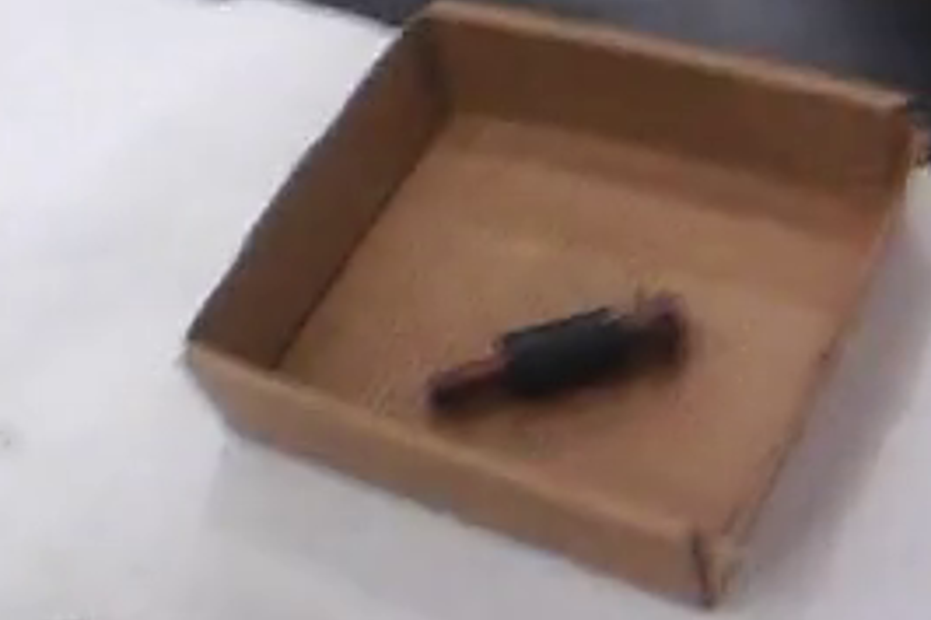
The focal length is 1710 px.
Please check if the cardboard box's width goes beyond 0.1 m.
a) No
b) Yes
b

Tell me the distance from the camera to the cardboard box.
a) 0.847 m
b) 1.341 m
c) 0.535 m
c

